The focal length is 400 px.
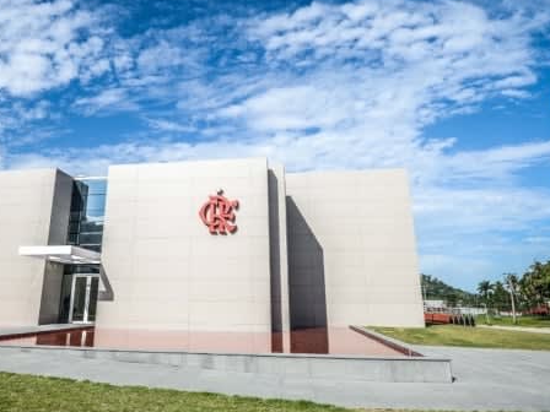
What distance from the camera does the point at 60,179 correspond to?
21012mm

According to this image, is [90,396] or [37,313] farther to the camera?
[37,313]

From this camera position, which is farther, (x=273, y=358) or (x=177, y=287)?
(x=177, y=287)

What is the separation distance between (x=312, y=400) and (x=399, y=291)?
17.4 metres

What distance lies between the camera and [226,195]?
1940 centimetres

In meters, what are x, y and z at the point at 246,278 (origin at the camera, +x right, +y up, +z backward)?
(-1.44, -3.36, -18.63)

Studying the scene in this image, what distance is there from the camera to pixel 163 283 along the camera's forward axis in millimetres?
18655

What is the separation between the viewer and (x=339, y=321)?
23.6 metres

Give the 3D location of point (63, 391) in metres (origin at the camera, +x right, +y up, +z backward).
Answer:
(-3.71, -3.25, -6.71)

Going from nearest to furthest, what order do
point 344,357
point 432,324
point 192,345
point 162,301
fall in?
point 344,357, point 192,345, point 162,301, point 432,324

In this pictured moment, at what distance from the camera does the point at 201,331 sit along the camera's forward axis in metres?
17.7

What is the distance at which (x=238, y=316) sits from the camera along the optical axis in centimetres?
1831

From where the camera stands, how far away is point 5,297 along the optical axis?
1940 centimetres

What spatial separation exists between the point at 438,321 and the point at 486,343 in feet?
45.1

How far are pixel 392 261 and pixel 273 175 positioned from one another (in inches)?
350

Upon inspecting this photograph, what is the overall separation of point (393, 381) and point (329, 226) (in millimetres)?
15154

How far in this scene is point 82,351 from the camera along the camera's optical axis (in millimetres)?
10536

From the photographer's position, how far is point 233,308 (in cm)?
1839

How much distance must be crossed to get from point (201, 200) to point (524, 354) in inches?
545

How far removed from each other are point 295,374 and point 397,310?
599 inches

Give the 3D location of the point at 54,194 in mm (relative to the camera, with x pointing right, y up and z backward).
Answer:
(-12069, 611, -20532)

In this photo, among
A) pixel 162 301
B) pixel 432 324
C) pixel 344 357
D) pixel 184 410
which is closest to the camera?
pixel 184 410

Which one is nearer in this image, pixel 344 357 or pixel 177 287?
pixel 344 357
